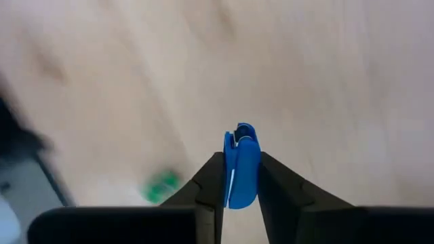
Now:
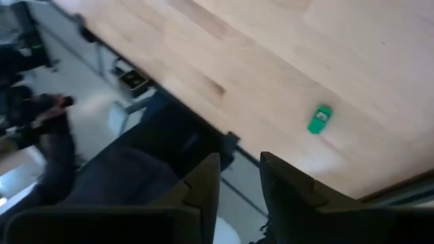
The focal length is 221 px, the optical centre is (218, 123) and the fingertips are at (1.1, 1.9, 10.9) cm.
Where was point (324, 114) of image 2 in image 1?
[168, 185]
